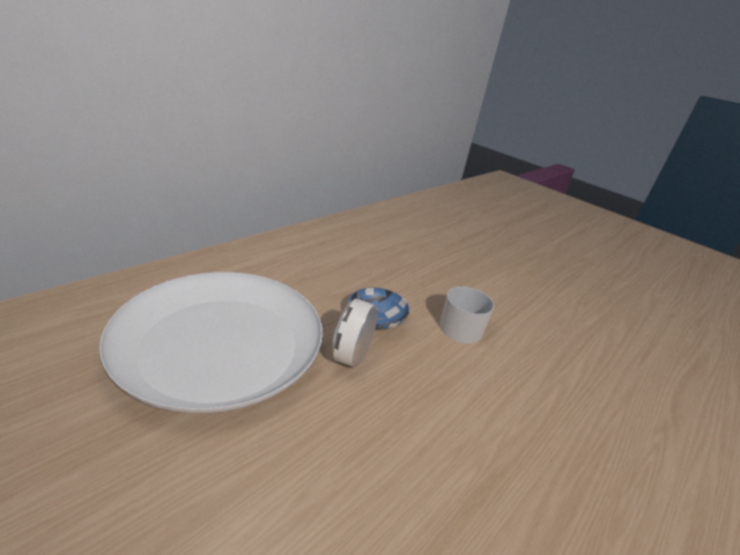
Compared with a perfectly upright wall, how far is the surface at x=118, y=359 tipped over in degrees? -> 56°
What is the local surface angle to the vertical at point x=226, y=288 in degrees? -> 55°
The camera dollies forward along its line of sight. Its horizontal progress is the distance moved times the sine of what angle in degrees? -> 58°
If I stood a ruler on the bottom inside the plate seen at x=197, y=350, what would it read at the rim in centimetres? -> 3.0 centimetres
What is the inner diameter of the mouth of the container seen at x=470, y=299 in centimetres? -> 6.9 centimetres
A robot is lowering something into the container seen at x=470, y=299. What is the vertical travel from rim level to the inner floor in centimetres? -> 5.5 centimetres
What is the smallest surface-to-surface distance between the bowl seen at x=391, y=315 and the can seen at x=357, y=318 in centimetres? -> 0.8 centimetres
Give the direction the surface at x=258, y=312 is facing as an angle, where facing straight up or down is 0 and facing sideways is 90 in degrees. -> 1°
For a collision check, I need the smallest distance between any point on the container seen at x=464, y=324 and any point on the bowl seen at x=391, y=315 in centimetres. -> 5.4 centimetres
